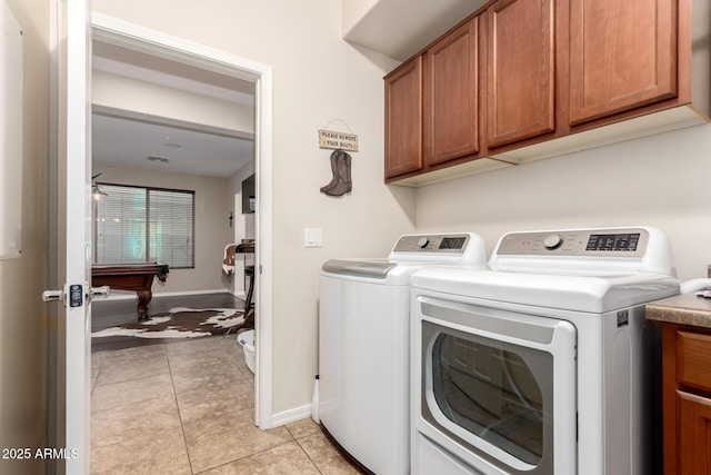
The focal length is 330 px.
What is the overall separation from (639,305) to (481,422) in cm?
60

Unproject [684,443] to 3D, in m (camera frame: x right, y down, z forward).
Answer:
(0.82, 0.51, 0.83)

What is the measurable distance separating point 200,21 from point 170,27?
0.16 metres

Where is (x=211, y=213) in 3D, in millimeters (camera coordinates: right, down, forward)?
(-3198, -543, 7398)

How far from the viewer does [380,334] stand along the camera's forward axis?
1.42 meters

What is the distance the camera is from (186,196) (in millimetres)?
7195

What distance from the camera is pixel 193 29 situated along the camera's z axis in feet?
5.83

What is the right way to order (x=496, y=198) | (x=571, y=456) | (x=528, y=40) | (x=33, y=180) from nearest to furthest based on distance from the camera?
(x=571, y=456) < (x=33, y=180) < (x=528, y=40) < (x=496, y=198)

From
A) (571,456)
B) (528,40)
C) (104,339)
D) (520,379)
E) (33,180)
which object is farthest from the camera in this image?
(104,339)

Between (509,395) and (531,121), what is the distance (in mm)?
1181

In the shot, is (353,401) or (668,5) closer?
(668,5)

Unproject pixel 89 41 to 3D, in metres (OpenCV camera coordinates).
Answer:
(-0.91, -0.67, 1.14)

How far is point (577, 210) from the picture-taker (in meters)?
1.68

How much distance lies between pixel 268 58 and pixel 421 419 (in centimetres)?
205

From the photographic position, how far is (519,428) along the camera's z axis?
1.02 m

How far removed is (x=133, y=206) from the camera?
6.74 m

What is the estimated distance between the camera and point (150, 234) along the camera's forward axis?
6.88 m

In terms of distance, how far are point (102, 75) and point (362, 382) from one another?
3.42m

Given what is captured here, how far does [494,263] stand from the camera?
65.3 inches

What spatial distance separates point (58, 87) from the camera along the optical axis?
1.43 metres

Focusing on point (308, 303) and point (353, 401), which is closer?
point (353, 401)

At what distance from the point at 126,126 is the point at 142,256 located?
3.26 m

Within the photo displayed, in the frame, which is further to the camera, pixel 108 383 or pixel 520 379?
pixel 108 383
